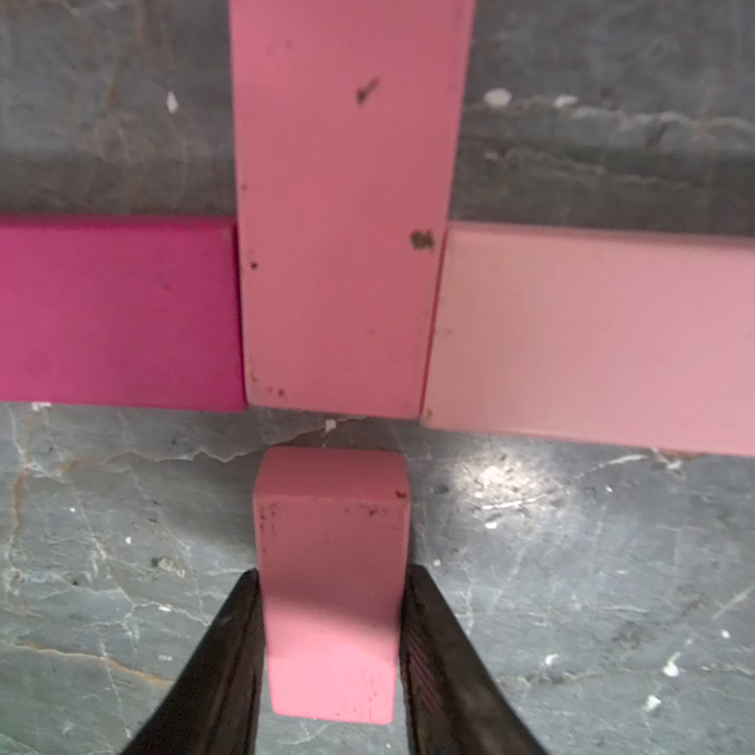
To line the gripper up with the pale pink block @ 330,499 in its own frame, it must move 3.3 centimetres up.
